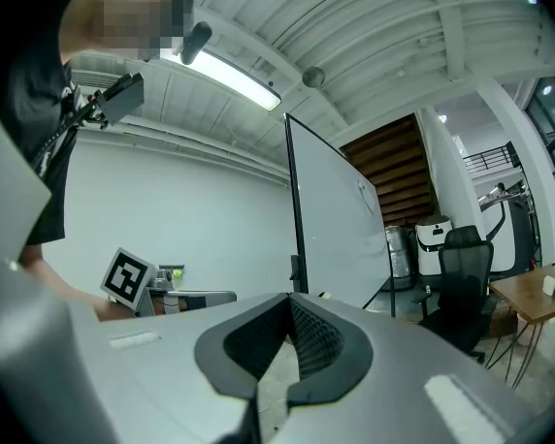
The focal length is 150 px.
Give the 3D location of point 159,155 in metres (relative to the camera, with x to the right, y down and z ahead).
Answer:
(-1.672, -0.927, 1.674)

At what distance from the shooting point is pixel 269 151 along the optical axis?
93.57 inches

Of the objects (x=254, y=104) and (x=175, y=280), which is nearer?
(x=254, y=104)

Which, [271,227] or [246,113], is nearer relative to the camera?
[246,113]

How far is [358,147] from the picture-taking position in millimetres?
1964

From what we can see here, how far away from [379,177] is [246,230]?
2475 millimetres

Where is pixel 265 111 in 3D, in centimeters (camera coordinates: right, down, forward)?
(-14.9, -121.5, 138.3)

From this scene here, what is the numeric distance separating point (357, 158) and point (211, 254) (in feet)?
8.783

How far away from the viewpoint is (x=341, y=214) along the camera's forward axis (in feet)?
1.979

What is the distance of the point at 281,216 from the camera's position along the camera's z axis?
2.793 metres

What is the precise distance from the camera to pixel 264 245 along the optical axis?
238.1 cm

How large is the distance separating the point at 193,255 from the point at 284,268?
4.935 ft

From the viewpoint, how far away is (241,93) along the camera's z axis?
3.458 ft

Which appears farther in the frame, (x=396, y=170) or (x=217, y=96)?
(x=396, y=170)

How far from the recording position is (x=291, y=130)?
0.518m

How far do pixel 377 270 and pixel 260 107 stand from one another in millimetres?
1760

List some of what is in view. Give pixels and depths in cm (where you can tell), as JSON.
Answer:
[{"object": "black office chair", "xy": [463, 272]}, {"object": "whiteboard", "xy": [335, 233], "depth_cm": 53.6}]

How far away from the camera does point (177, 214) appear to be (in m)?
1.680
